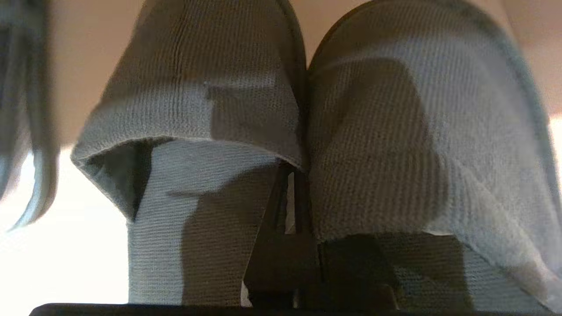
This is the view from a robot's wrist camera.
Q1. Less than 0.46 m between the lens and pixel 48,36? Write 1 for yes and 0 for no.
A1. 1

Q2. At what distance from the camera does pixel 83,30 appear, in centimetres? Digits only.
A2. 23.9

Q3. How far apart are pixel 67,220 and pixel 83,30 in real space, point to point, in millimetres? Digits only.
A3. 159

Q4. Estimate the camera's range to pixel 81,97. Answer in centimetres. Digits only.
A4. 23.4

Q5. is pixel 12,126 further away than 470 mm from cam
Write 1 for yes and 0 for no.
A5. 0

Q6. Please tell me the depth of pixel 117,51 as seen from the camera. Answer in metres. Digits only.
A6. 0.244

